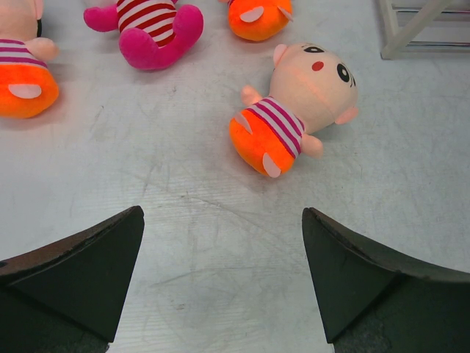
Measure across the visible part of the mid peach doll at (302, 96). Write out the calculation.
Actual size ≈ 15.6 cm
Endpoints: (246, 161), (338, 56)
Size in pixels = √((338 - 246)² + (161 - 56)²) = 140 px
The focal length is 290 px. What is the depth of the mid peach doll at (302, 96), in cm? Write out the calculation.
Depth = focal length × actual size / size in pixels = 290 × 15.6 / 140 = 32.3 cm
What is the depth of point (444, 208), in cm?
40.0
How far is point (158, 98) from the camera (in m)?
0.385
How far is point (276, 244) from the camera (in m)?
0.364
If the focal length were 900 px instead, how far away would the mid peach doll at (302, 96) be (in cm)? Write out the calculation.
Depth = focal length × actual size / size in pixels = 900 × 15.6 / 140 = 100.3 cm
